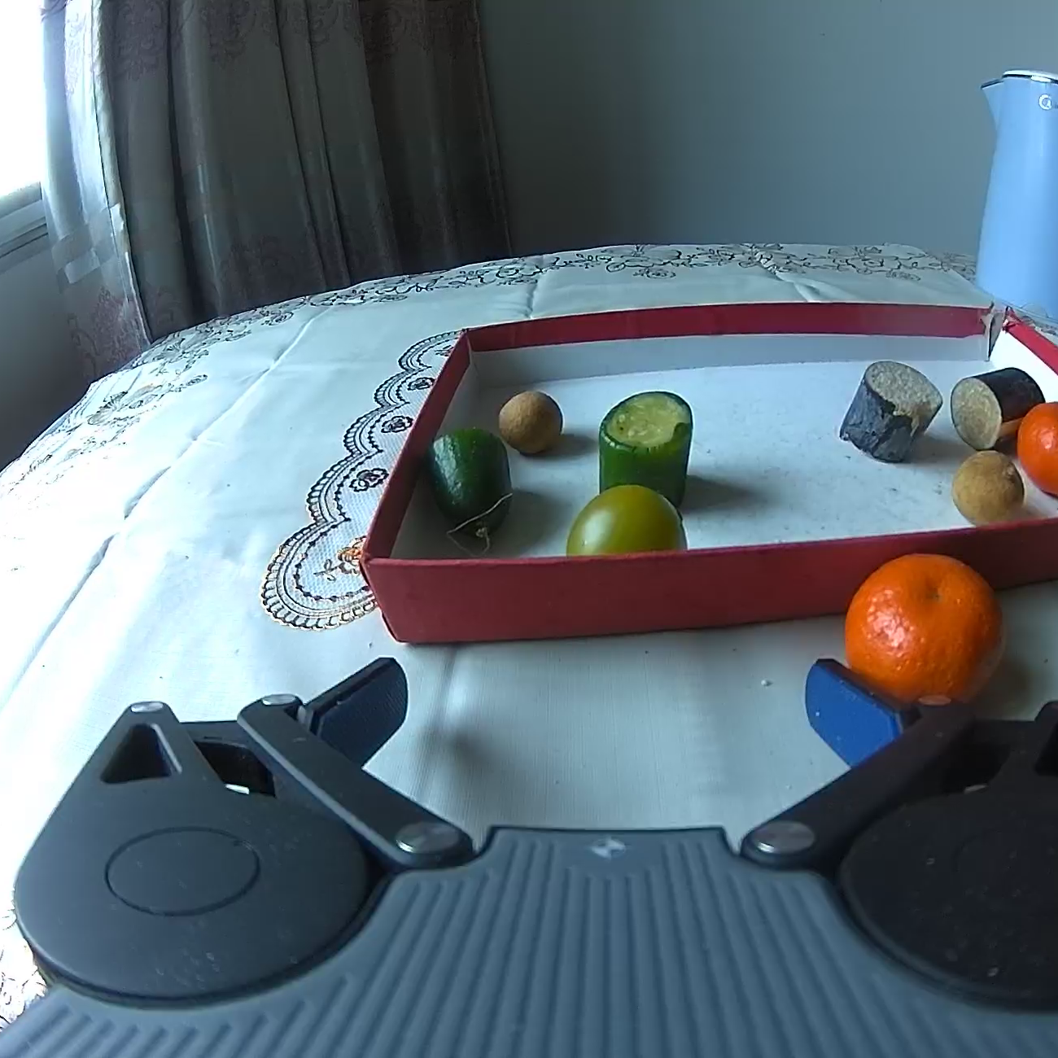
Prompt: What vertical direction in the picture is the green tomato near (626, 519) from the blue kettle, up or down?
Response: Down

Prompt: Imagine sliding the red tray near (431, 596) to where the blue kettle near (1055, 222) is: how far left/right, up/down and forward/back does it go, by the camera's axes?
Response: Right by 43.5 centimetres, up by 27.5 centimetres, forward by 20.7 centimetres

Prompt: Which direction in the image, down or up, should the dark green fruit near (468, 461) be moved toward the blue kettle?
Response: Up

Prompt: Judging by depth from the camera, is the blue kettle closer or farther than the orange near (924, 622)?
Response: Farther

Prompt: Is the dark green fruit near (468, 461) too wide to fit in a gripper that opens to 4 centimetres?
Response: No

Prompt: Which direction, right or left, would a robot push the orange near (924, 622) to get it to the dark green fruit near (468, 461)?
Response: Left

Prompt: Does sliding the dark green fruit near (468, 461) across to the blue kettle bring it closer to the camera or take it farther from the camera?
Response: Farther

